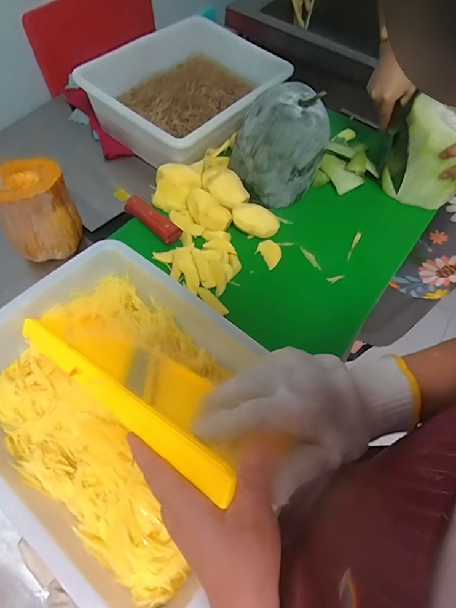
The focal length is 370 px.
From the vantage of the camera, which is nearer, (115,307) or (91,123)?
(115,307)

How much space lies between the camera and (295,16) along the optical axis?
1386mm

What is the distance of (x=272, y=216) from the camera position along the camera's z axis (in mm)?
623

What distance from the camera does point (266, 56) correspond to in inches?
30.88

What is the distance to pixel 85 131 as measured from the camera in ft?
2.553

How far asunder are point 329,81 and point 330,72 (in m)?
0.037

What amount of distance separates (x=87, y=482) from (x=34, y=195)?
36.4cm

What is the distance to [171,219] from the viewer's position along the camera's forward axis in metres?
0.628

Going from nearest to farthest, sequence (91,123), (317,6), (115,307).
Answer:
(115,307), (91,123), (317,6)

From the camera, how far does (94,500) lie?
37.7 cm

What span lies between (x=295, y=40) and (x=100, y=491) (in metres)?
1.313

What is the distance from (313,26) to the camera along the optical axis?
1.516 meters

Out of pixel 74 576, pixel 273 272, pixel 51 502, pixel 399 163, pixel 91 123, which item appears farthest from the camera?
pixel 91 123

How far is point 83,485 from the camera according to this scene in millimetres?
384

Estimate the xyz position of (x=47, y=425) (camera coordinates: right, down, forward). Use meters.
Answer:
(-0.205, 0.138, 0.416)

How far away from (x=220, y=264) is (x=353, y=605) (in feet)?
1.469

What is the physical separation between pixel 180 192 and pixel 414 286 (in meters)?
0.760

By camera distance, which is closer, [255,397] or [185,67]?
[255,397]

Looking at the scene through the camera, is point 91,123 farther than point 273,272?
Yes

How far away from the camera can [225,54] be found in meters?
0.822

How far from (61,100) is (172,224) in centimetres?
49.9

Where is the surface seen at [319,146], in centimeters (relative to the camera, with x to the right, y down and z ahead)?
(15.1, -26.0, 60.7)

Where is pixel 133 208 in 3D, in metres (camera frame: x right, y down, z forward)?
(-0.162, -0.163, 0.629)
